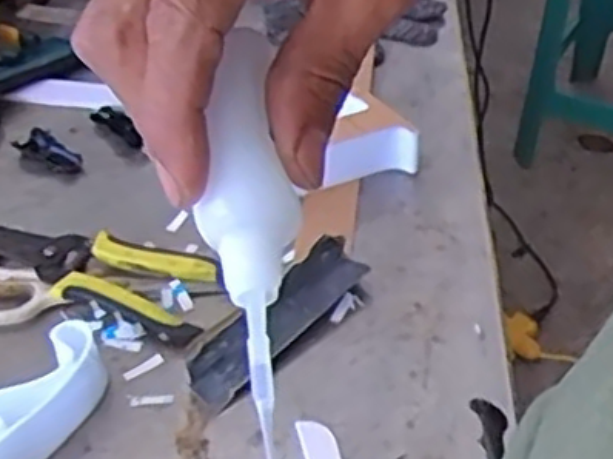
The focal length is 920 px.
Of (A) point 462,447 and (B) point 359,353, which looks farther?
(B) point 359,353

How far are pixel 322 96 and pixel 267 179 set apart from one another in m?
0.029

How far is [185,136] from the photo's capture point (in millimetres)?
236

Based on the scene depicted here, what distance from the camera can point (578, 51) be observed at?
196.7 centimetres

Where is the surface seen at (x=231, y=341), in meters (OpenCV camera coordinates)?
(-0.044, 0.066, 0.560)

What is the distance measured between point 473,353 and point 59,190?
1.123ft

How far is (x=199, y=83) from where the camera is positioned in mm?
234

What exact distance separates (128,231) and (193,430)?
17.7 cm

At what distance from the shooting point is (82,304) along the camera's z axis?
1.997ft

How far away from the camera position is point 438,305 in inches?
23.50

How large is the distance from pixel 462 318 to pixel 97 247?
247mm

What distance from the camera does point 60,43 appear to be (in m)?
0.832

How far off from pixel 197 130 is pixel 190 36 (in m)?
0.024

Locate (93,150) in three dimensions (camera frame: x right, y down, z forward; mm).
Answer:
(-169, -64, 743)

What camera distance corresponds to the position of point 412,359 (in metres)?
0.569

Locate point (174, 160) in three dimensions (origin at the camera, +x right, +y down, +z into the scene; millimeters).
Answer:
(-33, -18, 237)

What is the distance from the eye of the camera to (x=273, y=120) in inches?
10.19

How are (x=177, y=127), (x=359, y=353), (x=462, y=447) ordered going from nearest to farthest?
(x=177, y=127), (x=462, y=447), (x=359, y=353)

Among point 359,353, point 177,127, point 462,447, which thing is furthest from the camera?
point 359,353

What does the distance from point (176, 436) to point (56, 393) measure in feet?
0.233

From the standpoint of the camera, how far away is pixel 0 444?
49.8 centimetres

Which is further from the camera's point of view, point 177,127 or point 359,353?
point 359,353
